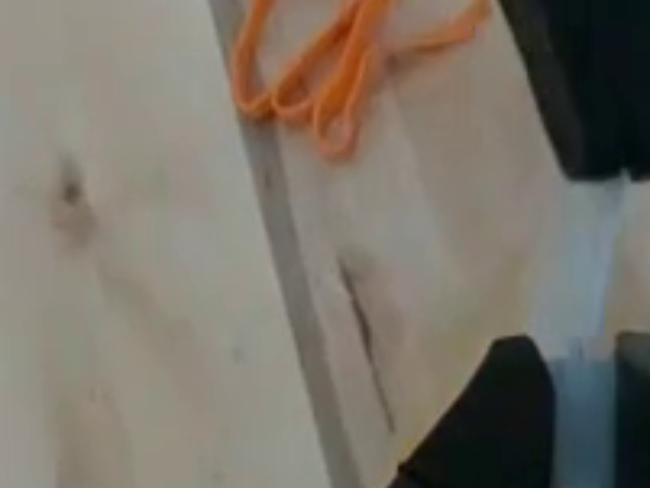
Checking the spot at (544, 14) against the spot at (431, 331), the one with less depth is the spot at (544, 14).
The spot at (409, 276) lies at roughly 27 cm from the camera.
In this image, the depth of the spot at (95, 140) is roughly 31 cm.
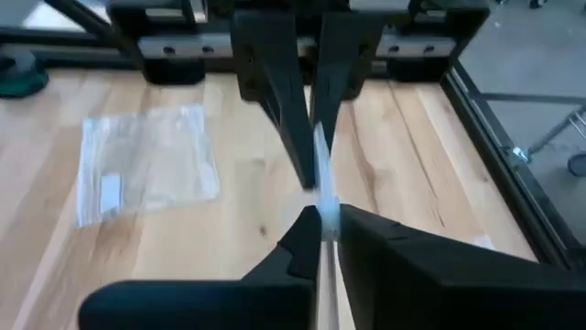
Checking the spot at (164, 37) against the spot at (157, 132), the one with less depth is the spot at (164, 37).
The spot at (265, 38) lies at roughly 13 cm from the camera.
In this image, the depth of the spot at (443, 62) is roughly 18 cm.
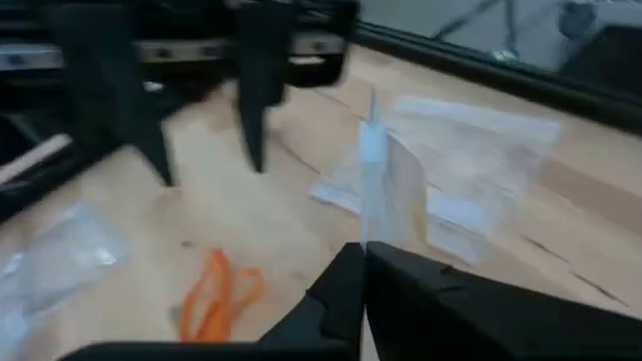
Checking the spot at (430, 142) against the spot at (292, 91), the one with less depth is the spot at (430, 142).
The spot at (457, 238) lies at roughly 29 cm from the camera.
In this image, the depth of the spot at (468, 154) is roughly 34 cm.
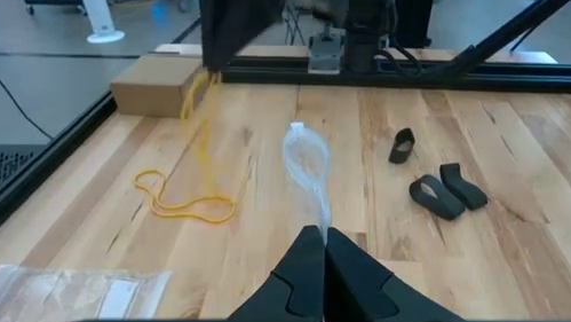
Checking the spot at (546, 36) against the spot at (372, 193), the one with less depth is the spot at (372, 193).
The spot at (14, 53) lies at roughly 302 cm from the camera.
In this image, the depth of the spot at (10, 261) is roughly 32 cm.
